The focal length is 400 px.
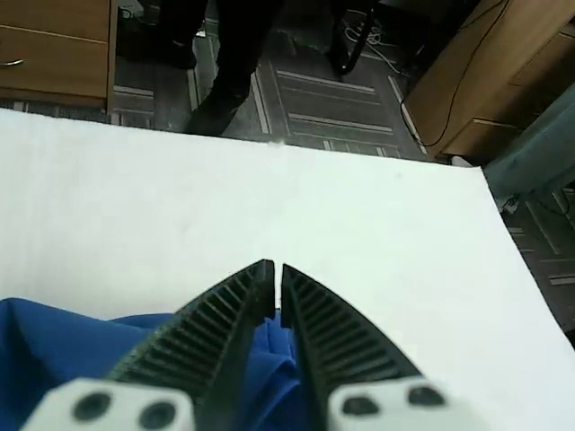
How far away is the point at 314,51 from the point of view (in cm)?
178.1

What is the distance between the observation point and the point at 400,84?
1911 millimetres

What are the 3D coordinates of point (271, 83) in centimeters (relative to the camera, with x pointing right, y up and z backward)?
(-9.5, 51.1, -156.0)

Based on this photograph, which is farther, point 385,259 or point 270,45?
point 270,45

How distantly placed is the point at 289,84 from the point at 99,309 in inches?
58.67

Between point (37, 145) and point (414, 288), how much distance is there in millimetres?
275

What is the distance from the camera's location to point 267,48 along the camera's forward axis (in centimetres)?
166.5

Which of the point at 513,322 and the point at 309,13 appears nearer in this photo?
the point at 513,322

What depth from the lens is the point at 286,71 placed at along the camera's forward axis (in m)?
1.633

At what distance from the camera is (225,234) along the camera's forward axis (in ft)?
0.888

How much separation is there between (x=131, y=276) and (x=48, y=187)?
0.075 m

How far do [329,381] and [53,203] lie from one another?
8.57 inches

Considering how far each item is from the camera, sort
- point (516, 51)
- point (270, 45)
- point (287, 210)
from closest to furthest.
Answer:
point (287, 210) → point (516, 51) → point (270, 45)

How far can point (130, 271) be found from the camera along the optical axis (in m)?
0.234

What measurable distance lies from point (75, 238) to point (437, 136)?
1.620 metres

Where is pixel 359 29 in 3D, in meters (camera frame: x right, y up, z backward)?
(0.303, 0.895, -1.947)

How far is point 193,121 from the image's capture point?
129.1cm

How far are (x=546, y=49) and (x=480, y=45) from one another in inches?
10.13

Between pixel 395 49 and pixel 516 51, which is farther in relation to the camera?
pixel 395 49

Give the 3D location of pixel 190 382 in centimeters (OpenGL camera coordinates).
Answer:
(-2.1, -3.4, -8.3)

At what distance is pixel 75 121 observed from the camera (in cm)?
27.2

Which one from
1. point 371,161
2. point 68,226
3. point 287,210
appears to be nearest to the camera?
point 68,226

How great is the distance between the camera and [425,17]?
2083 mm
